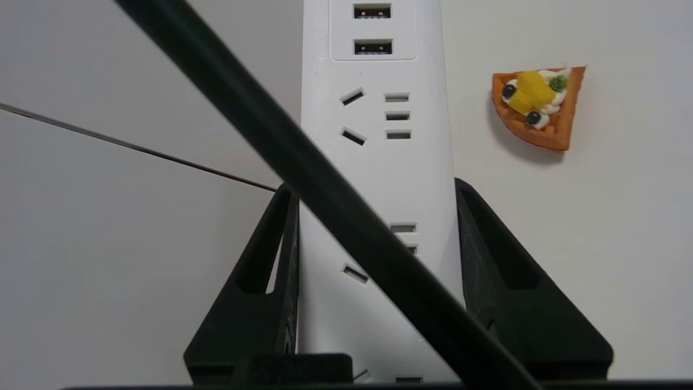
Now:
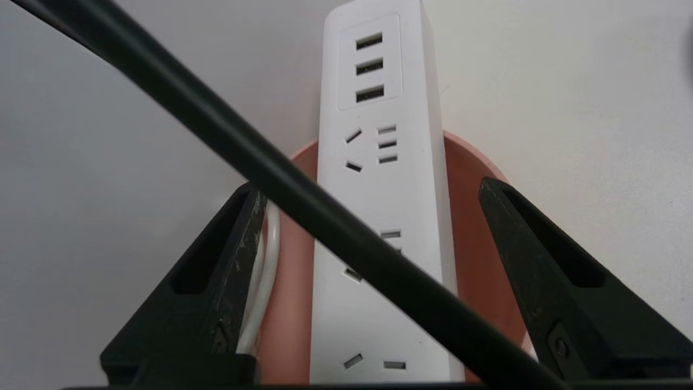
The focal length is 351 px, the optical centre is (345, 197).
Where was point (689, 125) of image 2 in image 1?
[494, 146]
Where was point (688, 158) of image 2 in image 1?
[495, 163]
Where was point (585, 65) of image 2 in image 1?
[453, 120]
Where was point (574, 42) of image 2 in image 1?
[448, 108]
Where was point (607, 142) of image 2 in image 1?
[464, 160]
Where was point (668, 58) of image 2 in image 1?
[486, 113]
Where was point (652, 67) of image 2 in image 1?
[480, 118]
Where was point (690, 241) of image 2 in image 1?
[496, 202]
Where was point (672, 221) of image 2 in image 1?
[490, 194]
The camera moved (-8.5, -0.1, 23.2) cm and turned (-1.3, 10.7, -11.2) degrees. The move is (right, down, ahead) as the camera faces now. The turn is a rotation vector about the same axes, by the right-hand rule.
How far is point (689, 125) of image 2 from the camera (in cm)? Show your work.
In image 1: (494, 146)
Lens distortion: small
Without the rotation = (494, 146) rotated by (1.3, -10.7, 11.2) degrees = (429, 163)
Shift in x = 429 − 689 = -260 px
Pixels from centre = 429 − 345 = 84 px
Depth = (focal length × move right − pixels from centre × move ahead) ÷ shift = (351 × (-8.5) − 84 × 23.2) ÷ (-260) = (-2983.5 − 1948.8) ÷ (-260) = -4932.3 ÷ (-260) = 19.0 cm
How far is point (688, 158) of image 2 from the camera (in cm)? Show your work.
In image 1: (495, 163)
Lens distortion: small
Without the rotation = (495, 163) rotated by (1.3, -10.7, 11.2) degrees = (427, 179)
Shift in x = 427 − 688 = -261 px
Pixels from centre = 427 − 345 = 82 px
Depth = (focal length × move right − pixels from centre × move ahead) ÷ shift = (351 × (-8.5) − 82 × 23.2) ÷ (-261) = (-2983.5 − 1902.4) ÷ (-261) = -4885.9 ÷ (-261) = 18.7 cm
